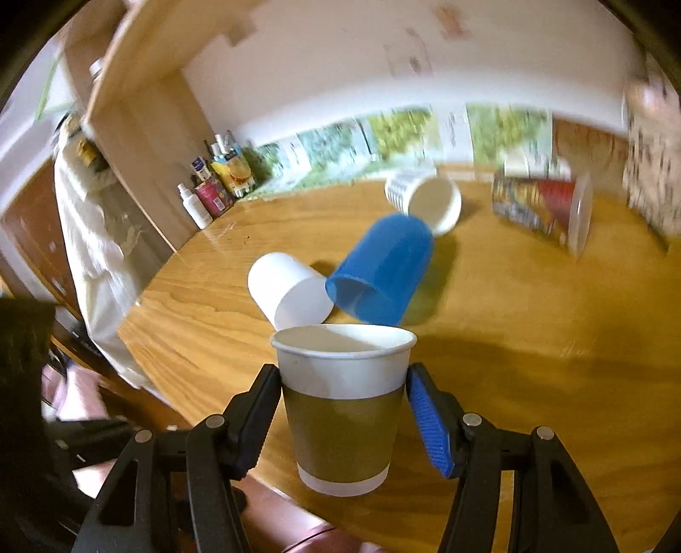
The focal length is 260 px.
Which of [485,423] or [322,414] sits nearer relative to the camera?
[485,423]

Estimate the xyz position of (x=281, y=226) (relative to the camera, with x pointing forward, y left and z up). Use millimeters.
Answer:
(422, 107, 126)

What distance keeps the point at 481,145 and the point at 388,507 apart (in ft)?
1.70

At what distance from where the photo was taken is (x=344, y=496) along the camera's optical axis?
10.4 cm

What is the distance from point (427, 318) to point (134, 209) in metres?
0.69

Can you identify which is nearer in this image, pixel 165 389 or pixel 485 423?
pixel 485 423

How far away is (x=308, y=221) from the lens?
398mm

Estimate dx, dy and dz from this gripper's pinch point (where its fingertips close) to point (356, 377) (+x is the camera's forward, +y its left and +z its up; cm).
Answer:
(-4.0, -0.3, 1.0)

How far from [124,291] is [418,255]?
2.325ft

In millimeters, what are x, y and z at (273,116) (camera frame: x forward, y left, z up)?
(472, 162, 418)

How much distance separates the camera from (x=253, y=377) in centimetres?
24.0

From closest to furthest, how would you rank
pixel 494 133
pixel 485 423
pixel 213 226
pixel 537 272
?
pixel 485 423
pixel 537 272
pixel 494 133
pixel 213 226

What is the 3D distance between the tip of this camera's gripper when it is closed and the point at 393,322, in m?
0.10

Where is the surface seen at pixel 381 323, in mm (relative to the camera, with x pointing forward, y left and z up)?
(226, -32, -20)

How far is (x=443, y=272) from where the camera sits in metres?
0.25

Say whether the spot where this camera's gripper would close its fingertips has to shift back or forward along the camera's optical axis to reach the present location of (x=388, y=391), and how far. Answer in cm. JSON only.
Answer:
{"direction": "back", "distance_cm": 3.3}

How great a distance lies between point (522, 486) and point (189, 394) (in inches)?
12.30

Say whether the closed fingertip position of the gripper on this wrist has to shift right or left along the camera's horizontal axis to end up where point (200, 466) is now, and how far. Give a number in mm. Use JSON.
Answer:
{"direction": "left", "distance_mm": 40}

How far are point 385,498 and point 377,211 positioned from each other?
337mm

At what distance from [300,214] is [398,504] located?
422mm

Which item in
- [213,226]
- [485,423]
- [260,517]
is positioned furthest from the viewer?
[260,517]

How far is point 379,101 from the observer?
1.224 feet

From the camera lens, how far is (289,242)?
37.5cm

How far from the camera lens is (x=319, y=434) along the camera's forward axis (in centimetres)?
9.8

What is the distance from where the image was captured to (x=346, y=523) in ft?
0.44

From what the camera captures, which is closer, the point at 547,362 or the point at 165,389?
the point at 547,362

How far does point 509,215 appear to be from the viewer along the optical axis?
9.38 inches
